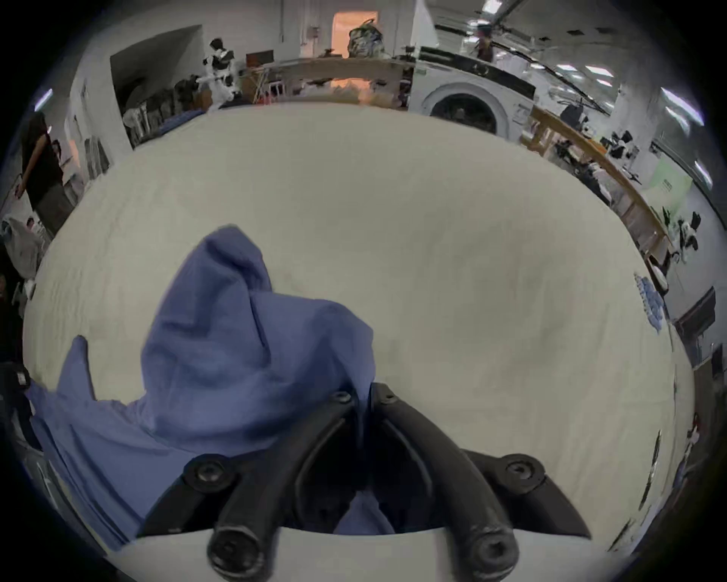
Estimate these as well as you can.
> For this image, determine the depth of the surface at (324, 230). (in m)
The depth is 0.180 m.
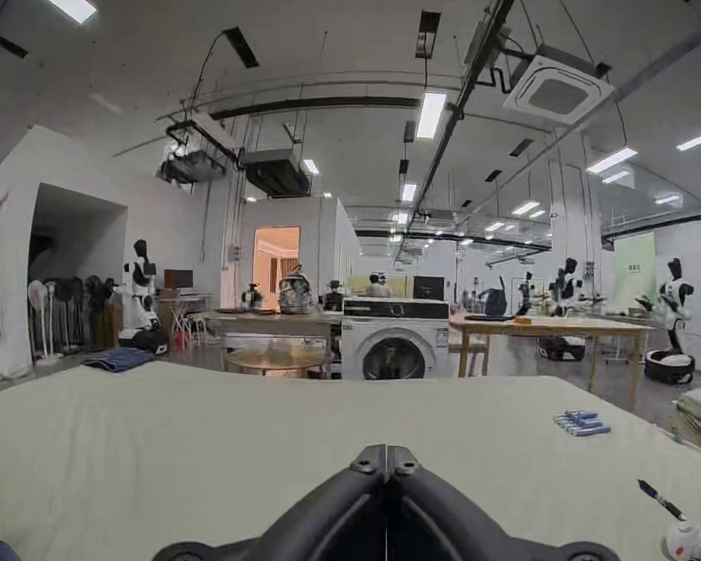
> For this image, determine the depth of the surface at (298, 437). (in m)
The depth is 0.567 m.
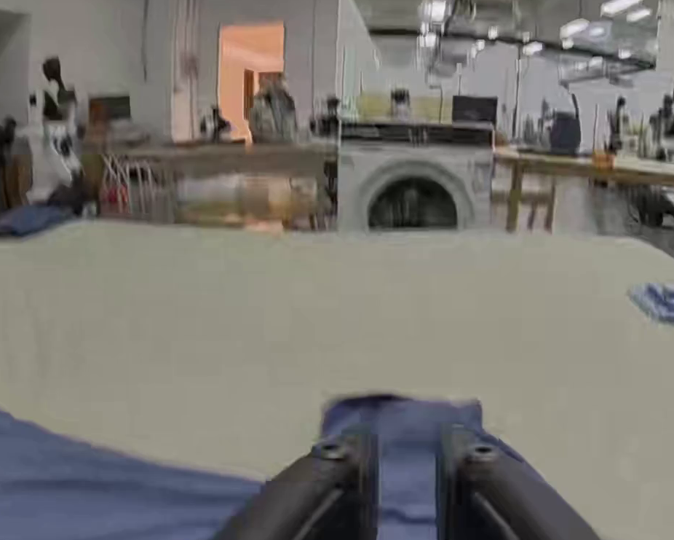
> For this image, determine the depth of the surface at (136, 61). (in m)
The depth is 5.494 m.
